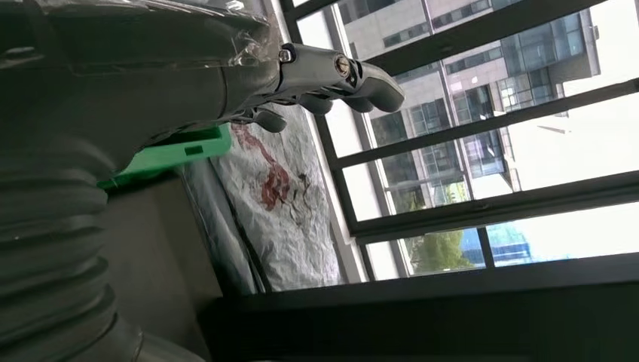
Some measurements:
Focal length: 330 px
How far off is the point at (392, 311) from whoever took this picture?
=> ~23.2cm
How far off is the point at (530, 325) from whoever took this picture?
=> ~20.1cm
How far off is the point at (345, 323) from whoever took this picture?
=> ~24.6cm
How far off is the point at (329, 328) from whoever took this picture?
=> ~25.3cm
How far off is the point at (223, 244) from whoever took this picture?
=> ~34.5cm
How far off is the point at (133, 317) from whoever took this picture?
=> ~25.4cm
